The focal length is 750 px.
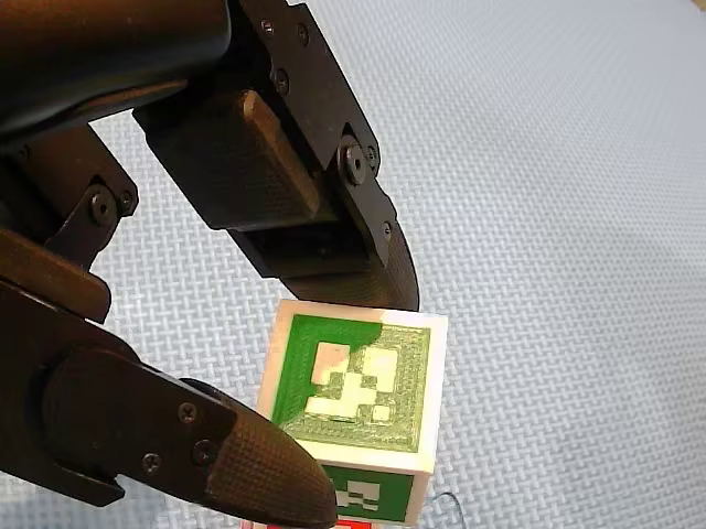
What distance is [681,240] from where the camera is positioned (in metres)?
0.303

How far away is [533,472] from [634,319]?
89 mm

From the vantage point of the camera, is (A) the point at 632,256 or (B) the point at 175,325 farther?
(A) the point at 632,256

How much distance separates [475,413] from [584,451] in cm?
4.2

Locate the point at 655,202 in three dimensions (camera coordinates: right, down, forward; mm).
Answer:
(170, -48, 316)

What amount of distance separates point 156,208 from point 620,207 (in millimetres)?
203

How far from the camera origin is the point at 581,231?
0.293m

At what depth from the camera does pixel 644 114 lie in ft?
1.195

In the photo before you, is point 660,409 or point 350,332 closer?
point 350,332

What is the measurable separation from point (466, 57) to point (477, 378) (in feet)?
0.635

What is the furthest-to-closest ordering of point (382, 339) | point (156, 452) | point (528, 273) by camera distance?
point (528, 273)
point (382, 339)
point (156, 452)

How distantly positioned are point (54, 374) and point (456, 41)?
0.337m

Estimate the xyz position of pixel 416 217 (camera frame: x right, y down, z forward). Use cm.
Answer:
(4.4, -3.2, 27.9)

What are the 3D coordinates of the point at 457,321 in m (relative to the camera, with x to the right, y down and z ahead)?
(0.054, 0.007, 0.252)

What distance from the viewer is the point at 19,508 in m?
0.186

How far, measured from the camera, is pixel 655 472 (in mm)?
228

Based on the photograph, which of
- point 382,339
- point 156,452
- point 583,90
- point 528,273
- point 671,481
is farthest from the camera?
point 583,90

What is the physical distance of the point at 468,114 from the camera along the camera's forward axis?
12.86 inches

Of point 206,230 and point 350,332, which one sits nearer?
point 350,332

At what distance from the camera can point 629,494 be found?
0.725 feet

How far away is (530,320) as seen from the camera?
0.848ft

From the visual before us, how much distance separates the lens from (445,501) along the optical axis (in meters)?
0.211
